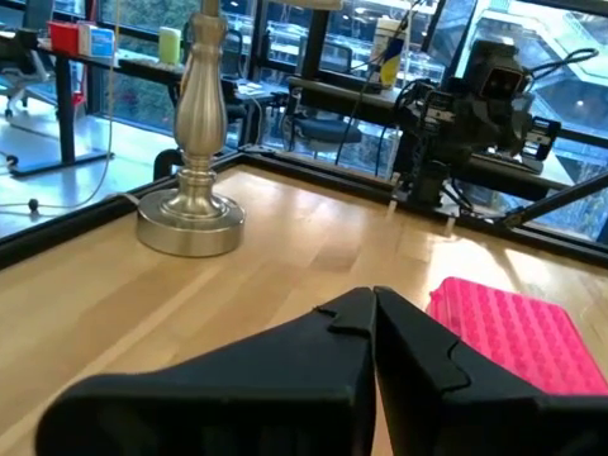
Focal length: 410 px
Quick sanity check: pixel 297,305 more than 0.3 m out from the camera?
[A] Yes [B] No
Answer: [A] Yes
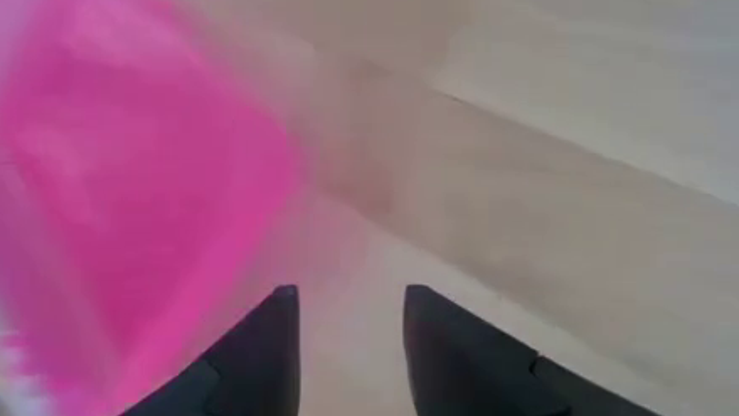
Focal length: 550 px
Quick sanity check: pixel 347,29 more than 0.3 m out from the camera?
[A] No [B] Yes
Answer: [A] No
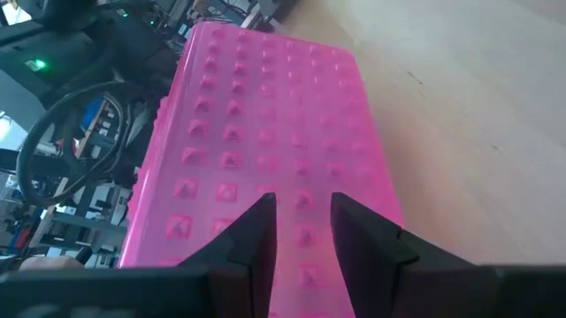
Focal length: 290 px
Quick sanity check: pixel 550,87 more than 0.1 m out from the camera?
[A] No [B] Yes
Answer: [B] Yes
